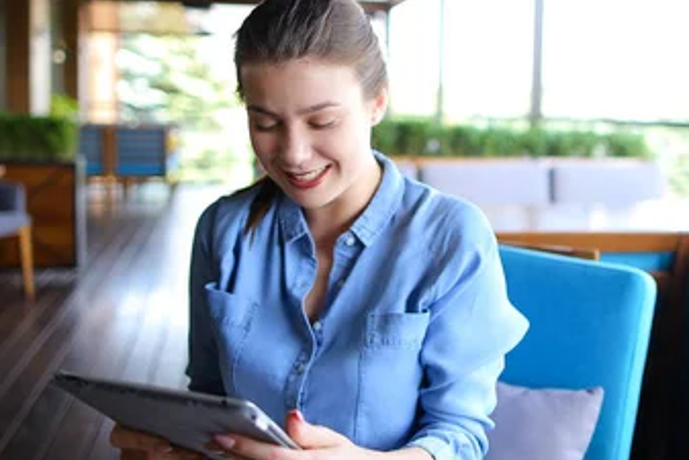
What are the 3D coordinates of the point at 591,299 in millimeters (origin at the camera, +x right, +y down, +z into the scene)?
(450, 127, 1608)

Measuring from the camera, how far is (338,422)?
4.09 feet

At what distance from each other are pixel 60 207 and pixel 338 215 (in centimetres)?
521

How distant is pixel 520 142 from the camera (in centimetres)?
588

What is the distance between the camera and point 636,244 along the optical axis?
7.70ft

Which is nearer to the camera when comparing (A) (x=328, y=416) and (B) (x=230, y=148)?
(A) (x=328, y=416)

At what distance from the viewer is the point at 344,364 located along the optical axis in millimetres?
1243

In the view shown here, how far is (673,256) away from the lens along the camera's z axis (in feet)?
7.74

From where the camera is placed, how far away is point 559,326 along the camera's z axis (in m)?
1.67

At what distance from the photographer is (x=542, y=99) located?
9579 millimetres

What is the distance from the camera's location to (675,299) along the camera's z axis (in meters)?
2.33

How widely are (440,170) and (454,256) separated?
3.24 metres

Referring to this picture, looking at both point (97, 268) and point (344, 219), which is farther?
point (97, 268)

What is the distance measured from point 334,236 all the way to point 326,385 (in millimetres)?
241

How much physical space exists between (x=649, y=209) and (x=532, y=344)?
1.50 meters

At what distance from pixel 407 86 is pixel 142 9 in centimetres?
514

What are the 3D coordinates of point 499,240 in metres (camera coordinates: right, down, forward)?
(0.41, 0.03, 2.36)

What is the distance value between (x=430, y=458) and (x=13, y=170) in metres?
5.64

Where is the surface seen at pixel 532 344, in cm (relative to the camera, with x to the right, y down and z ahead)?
(36, 22, 171)

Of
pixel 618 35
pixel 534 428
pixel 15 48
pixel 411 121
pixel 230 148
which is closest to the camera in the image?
pixel 534 428

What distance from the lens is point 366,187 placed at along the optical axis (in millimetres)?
1373

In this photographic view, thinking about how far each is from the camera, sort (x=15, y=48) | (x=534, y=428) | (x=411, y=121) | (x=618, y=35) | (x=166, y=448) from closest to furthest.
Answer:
(x=166, y=448) → (x=534, y=428) → (x=411, y=121) → (x=618, y=35) → (x=15, y=48)
